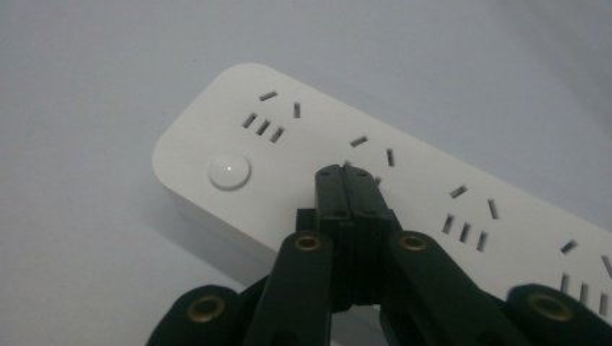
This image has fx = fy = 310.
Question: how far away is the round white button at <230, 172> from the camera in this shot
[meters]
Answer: 0.113 meters

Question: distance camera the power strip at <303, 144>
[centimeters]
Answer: 12.2 centimeters

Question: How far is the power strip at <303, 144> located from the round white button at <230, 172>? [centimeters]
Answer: 3.0 centimeters

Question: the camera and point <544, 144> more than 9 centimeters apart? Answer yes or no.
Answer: Yes

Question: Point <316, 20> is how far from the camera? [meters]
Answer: 0.201 meters

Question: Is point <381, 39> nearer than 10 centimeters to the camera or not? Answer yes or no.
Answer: No

